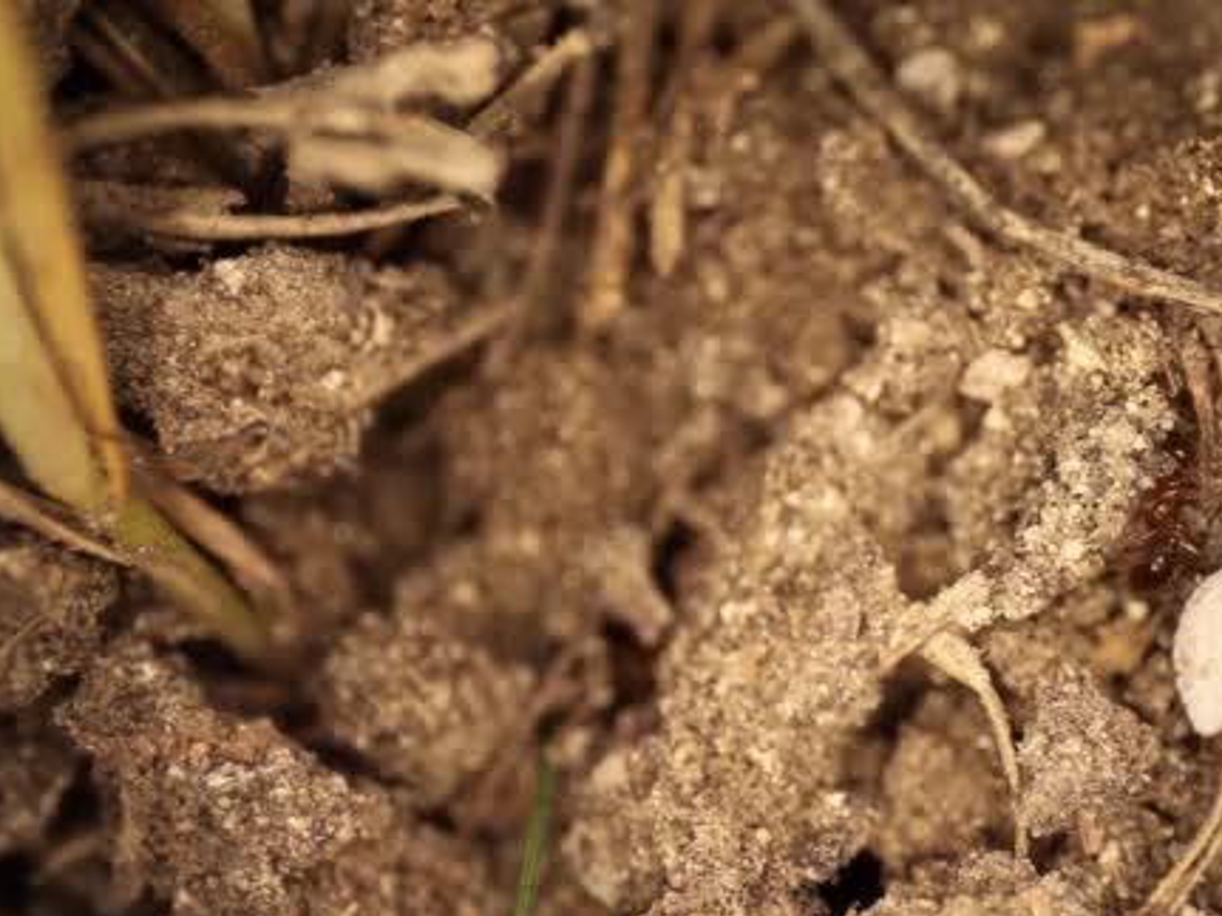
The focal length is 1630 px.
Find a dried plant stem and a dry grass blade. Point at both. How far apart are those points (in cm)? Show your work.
Dried plant stem: at (276, 222), depth ≈ 5.0 cm
Dry grass blade: at (321, 143), depth ≈ 4.5 cm
Difference in the image plane ≈ 0.3 cm
Depth difference = 5.0 − 4.5 = 0.5 cm
Distance = √(difference in the image plane² + depth difference²) = √(0.3² + 0.5²) = 0.6 cm
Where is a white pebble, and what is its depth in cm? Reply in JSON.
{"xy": [1212, 645], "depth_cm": 4.9}
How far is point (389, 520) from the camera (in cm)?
6.0
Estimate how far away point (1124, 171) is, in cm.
5.3
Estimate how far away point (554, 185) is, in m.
0.056
